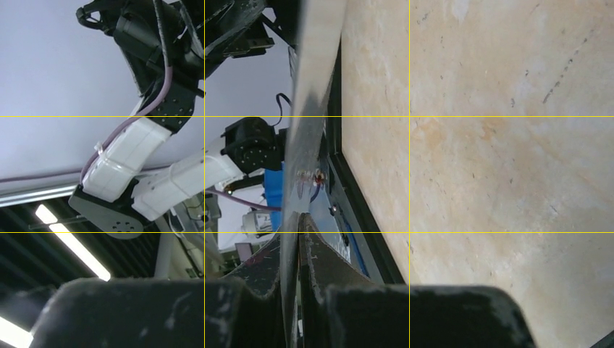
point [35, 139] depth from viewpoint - 76.1 cm
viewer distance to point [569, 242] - 10.3 cm
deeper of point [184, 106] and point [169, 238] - point [169, 238]
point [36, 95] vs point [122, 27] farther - point [36, 95]
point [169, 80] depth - 39.3 cm
